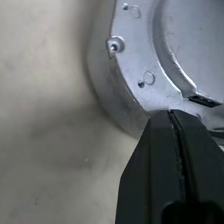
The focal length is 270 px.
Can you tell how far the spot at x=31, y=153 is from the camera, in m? Looks like 0.111 metres.
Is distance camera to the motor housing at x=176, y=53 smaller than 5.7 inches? Yes
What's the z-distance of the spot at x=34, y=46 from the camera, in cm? Around 12.1 centimetres.
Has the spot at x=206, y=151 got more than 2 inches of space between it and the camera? Yes
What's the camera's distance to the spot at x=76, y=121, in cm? It's about 12.0 centimetres away.
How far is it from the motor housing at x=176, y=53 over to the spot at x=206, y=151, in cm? Best guess: 4.7 centimetres.
